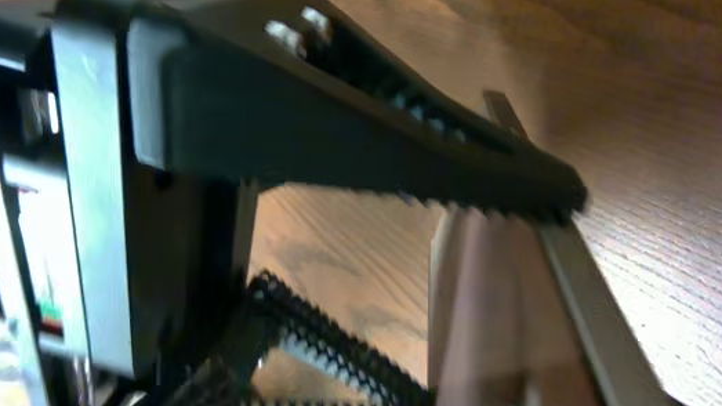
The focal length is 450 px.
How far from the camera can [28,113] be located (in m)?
0.07

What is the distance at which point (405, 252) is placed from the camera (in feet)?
0.97

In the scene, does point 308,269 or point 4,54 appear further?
point 308,269

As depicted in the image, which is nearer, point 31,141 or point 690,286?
point 31,141

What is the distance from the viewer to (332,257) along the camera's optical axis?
0.35 metres

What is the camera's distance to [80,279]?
0.08 meters

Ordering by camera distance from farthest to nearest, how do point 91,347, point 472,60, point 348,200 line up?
point 348,200 → point 472,60 → point 91,347

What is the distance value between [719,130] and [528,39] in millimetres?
97

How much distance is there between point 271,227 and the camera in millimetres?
412

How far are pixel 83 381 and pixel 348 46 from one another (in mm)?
93

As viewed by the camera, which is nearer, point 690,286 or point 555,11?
point 690,286

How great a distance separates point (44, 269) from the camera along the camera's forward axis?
80 mm

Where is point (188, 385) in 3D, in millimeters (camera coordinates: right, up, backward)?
(-30, -31, -76)

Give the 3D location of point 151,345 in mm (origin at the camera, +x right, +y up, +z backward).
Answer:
(-44, -30, -93)

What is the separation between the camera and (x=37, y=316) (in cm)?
8.6

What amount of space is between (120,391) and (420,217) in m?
0.21

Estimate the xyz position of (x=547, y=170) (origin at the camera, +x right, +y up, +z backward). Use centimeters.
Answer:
(3.2, 0.6, -7.7)

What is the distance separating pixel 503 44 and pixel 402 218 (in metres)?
0.12

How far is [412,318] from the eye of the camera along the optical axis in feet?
0.96

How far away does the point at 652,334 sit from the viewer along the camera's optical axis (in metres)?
0.20

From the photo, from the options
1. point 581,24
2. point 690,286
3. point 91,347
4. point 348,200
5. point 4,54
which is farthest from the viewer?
point 348,200

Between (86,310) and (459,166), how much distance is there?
0.07 m
